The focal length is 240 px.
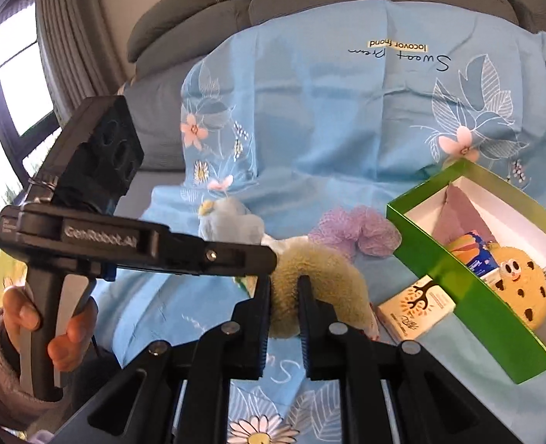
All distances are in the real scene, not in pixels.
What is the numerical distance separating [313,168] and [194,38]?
2.026 ft

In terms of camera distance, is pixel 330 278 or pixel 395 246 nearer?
pixel 330 278

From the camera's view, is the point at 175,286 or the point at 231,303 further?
the point at 175,286

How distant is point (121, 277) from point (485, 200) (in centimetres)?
64.7

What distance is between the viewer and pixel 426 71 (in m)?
0.252

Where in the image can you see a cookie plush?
(523,291)

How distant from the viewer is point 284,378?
0.205 metres

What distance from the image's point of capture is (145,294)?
343 mm

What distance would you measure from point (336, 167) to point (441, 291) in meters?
0.293

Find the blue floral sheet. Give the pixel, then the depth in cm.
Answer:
(323, 124), 39.6 cm

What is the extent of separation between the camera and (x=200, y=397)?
0.154 feet

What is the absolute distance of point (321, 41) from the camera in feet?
1.072

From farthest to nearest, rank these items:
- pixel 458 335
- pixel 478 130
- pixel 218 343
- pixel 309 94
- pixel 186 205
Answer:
pixel 186 205 → pixel 309 94 → pixel 478 130 → pixel 458 335 → pixel 218 343

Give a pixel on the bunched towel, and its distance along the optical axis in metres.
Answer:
[323,283], 0.129 metres

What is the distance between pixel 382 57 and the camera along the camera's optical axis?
0.281 metres

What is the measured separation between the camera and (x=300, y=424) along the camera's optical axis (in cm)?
16.2

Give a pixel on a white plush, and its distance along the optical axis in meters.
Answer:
[230,221], 0.302 meters

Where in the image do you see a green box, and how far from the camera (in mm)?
(458, 286), 177 mm

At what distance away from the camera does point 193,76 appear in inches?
19.31

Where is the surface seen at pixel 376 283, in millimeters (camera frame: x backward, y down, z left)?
(-258, 74, -123)

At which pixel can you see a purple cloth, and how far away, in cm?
(462, 217), 25.5 cm

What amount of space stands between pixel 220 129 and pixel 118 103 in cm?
45.3

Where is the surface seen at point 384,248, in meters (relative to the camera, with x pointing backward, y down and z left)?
(-0.255, 0.031, -0.130)
